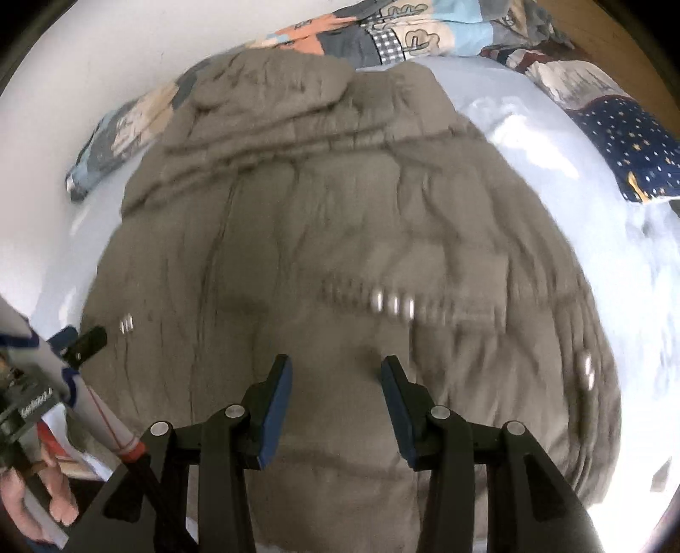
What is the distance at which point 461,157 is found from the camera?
0.196 m

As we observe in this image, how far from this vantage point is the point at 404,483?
0.130 m

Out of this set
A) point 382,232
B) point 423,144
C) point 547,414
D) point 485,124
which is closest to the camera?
point 547,414

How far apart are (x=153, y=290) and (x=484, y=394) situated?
0.954ft

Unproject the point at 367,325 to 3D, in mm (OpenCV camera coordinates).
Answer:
(20, 19, 162)

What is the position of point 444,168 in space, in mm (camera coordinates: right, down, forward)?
(93, -108, 193)

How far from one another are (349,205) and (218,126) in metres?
0.203

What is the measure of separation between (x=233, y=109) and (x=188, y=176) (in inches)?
3.87

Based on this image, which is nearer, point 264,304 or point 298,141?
point 264,304

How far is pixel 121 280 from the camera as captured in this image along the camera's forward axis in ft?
0.796

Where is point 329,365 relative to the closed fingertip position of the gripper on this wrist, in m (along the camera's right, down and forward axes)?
(-0.005, 0.007, 0.029)

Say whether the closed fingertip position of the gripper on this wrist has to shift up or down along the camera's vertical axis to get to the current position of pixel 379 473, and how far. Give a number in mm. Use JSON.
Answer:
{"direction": "down", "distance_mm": 77}

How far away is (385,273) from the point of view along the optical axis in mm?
166

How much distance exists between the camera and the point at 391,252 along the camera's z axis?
170 mm

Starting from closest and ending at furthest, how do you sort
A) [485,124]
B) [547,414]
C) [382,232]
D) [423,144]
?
[547,414] < [382,232] < [423,144] < [485,124]

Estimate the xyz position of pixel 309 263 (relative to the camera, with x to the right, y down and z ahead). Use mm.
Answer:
(-19, -22, 182)

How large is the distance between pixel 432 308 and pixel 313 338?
0.250 ft

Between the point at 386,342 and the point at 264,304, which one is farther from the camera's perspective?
the point at 264,304

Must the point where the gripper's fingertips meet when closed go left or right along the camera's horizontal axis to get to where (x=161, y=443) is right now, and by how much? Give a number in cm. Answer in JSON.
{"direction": "left", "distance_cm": 5.4}

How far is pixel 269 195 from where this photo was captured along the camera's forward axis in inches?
8.77

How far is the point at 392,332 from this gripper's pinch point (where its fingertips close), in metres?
0.046

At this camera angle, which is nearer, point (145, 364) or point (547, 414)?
point (547, 414)

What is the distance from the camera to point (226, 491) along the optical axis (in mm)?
45

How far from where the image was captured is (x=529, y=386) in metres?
0.113

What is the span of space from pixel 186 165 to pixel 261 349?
0.251 m

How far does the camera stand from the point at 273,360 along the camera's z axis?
0.167 metres

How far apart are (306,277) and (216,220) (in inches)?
4.85
